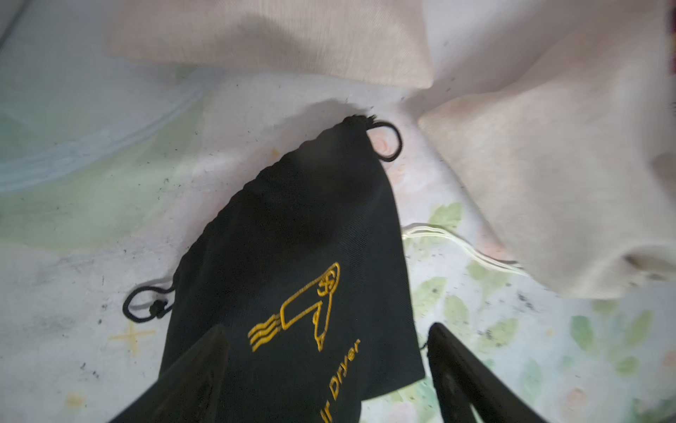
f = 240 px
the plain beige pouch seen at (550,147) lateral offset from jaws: right by 151 mm
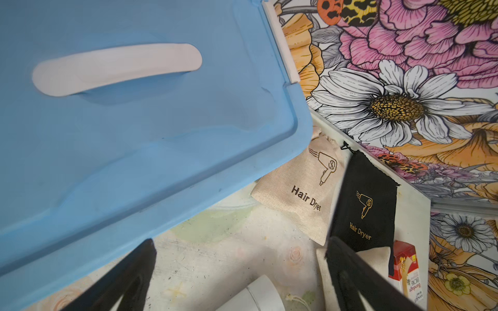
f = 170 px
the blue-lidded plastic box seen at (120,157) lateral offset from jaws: left by 90 mm
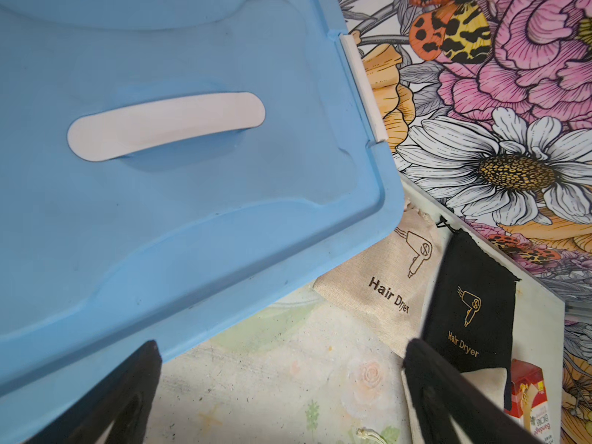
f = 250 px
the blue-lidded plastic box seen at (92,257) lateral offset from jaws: left by 100 mm
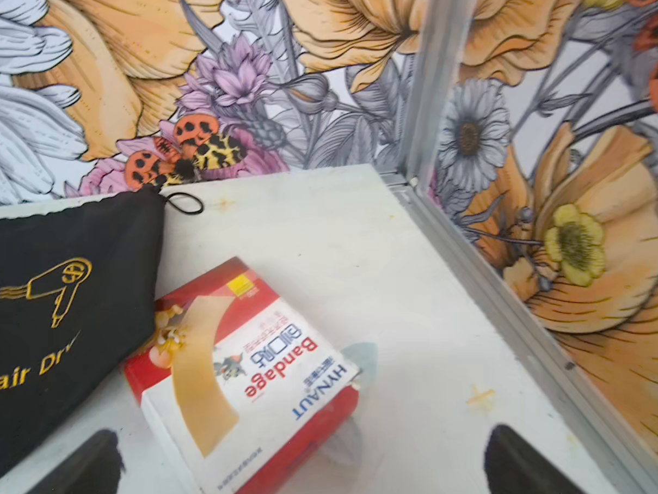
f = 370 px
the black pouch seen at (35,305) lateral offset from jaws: left by 214 mm
